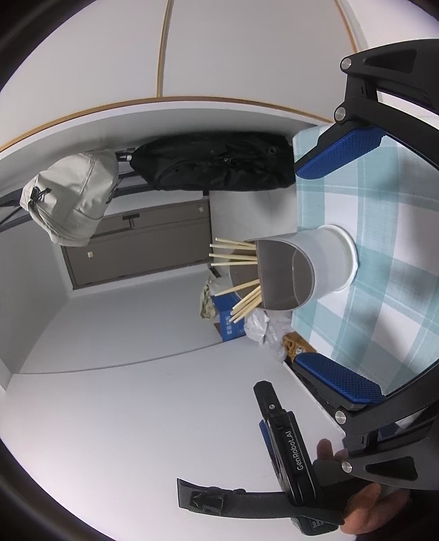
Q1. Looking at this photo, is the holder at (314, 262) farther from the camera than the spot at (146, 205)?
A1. no

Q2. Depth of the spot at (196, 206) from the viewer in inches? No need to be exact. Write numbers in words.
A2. ninety-nine inches

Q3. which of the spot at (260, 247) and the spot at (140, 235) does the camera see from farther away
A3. the spot at (140, 235)

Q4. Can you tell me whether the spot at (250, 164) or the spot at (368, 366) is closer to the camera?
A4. the spot at (368, 366)

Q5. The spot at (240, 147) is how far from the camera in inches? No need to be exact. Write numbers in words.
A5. eighteen inches

